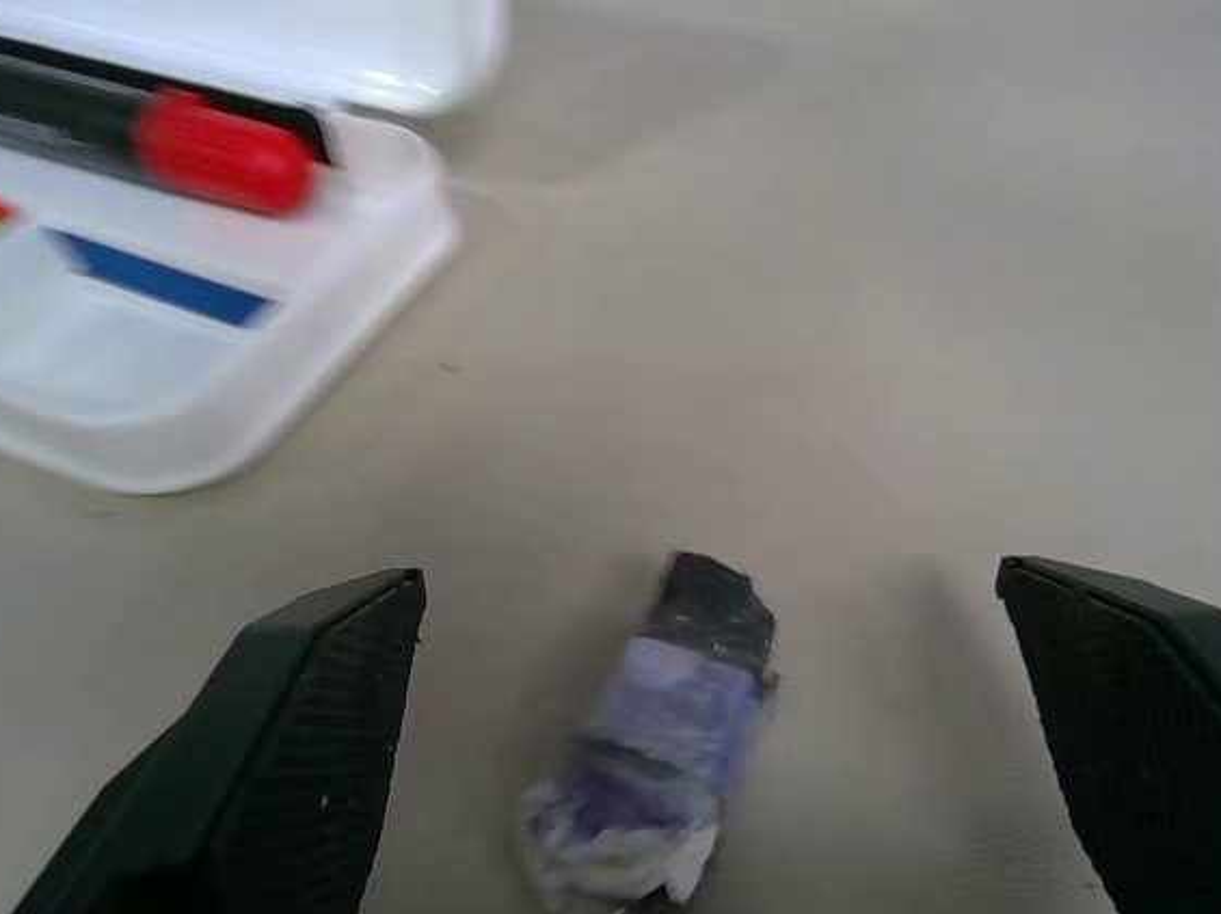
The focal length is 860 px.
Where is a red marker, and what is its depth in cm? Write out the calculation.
Location: (167, 139)
Opposite edges: (125, 173), (147, 92)
Size in the image = sqrt((147 - 125)^2 + (173 - 92)^2) = 84 px
True size: about 1.8 cm
Distance from the camera = focal length * true size / size in the image = 860 * 1.8 / 84 = 18.4 cm
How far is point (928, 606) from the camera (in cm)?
11.6
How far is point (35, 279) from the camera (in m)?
0.16
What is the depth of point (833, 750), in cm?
10.5
